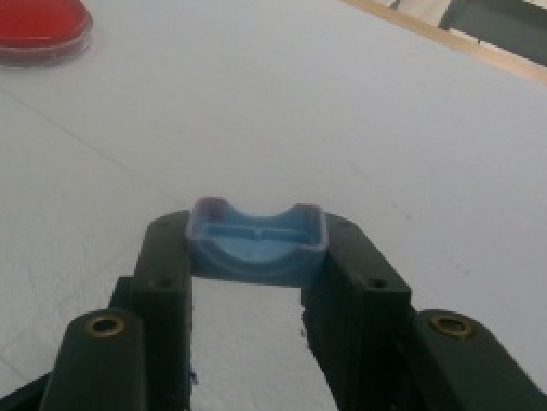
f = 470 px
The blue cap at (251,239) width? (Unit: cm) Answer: I'd estimate 1.4 centimetres.
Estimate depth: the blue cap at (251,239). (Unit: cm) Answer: Maybe 9.4 centimetres.
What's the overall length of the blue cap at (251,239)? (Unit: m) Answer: That's around 0.027 metres.
